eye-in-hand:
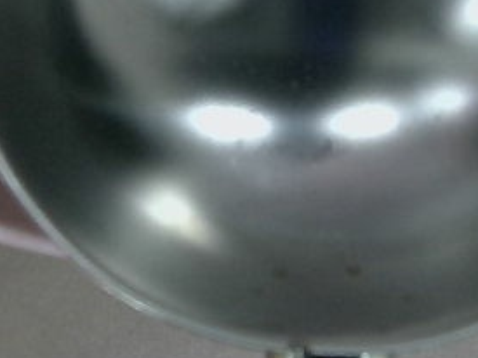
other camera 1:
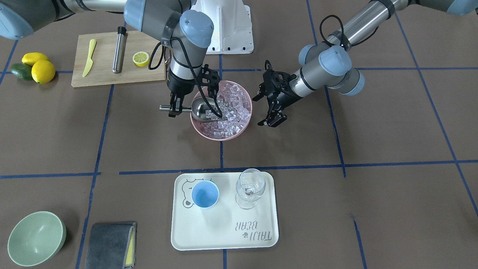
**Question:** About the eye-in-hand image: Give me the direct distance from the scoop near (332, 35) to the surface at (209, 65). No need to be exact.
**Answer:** 2 centimeters

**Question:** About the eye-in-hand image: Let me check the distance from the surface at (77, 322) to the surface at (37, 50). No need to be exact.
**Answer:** 14 centimeters

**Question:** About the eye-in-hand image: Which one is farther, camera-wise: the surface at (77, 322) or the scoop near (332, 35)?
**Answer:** the surface at (77, 322)

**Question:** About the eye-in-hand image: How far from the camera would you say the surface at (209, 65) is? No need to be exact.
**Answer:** 12 centimeters

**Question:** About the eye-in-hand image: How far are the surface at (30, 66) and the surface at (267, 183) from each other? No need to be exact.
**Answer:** 4 centimeters

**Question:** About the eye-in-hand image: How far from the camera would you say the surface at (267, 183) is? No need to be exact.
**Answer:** 12 centimeters

